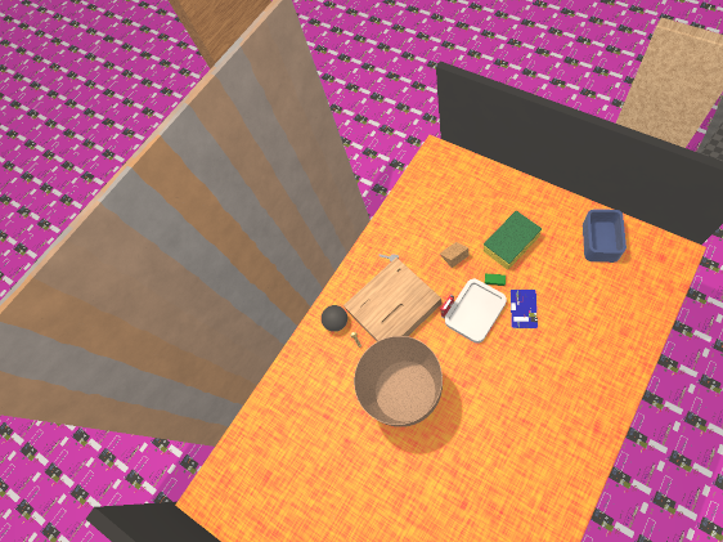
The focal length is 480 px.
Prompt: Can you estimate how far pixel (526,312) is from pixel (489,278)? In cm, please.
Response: 11 cm

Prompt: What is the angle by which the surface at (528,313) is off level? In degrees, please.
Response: 0°

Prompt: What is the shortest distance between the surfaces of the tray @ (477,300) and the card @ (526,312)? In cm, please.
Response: 1 cm

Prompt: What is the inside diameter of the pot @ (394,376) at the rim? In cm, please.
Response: 16 cm

